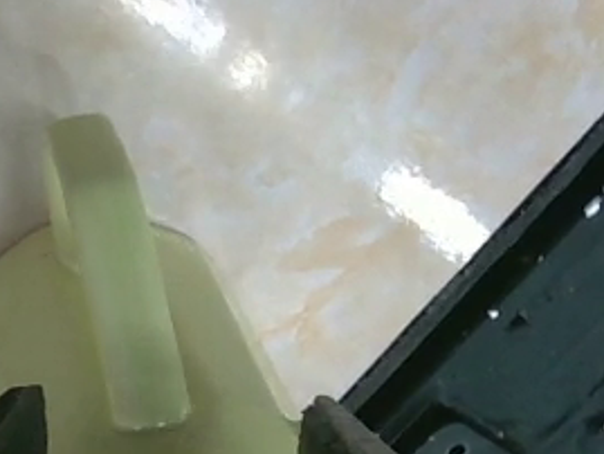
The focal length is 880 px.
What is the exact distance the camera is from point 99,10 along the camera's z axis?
206 mm

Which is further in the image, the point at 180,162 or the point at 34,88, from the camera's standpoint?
the point at 180,162

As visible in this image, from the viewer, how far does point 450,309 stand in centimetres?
29.6

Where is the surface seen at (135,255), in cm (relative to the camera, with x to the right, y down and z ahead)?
(-3.2, 0.5, 16.6)

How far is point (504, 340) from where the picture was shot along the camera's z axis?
0.304m

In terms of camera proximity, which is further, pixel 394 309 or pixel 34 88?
pixel 394 309

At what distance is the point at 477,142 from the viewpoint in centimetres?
26.6

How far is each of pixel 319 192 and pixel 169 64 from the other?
5.9 cm

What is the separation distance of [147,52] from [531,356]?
173 mm

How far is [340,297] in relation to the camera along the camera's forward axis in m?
0.272

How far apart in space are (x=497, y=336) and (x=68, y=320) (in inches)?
6.50

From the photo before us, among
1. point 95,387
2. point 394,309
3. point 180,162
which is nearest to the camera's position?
point 95,387

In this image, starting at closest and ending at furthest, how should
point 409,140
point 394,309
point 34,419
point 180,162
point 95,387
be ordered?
1. point 34,419
2. point 95,387
3. point 180,162
4. point 409,140
5. point 394,309

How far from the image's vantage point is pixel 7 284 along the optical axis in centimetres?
20.6

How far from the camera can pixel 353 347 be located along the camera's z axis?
28.4 centimetres

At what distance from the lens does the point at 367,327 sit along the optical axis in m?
0.282

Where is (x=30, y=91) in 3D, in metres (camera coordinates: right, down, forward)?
(-0.065, -0.033, 0.207)

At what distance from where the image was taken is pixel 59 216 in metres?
0.193

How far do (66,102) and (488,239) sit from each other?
5.64 inches

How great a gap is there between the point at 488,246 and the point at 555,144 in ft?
0.120

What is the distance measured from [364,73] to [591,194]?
0.310 feet

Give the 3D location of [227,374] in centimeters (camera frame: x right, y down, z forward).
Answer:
(-1.5, 3.0, 17.7)

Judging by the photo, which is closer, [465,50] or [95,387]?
[95,387]
